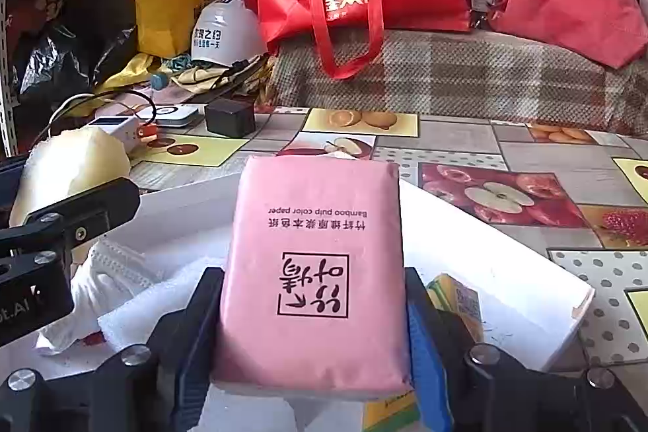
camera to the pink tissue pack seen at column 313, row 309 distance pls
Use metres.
0.096 m.
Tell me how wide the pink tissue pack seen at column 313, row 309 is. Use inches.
1.8 in.
